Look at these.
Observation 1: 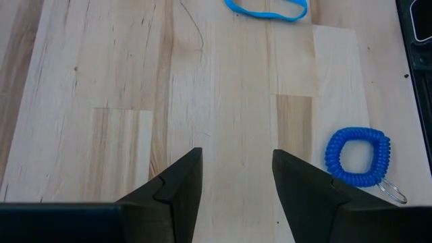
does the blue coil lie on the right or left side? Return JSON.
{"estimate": "right"}
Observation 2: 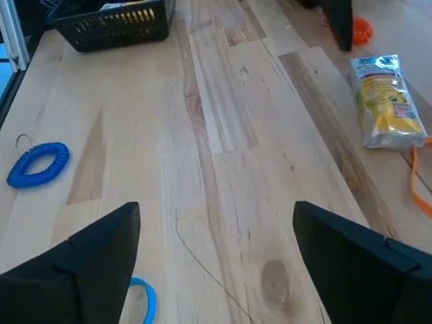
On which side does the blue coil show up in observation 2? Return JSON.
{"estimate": "left"}
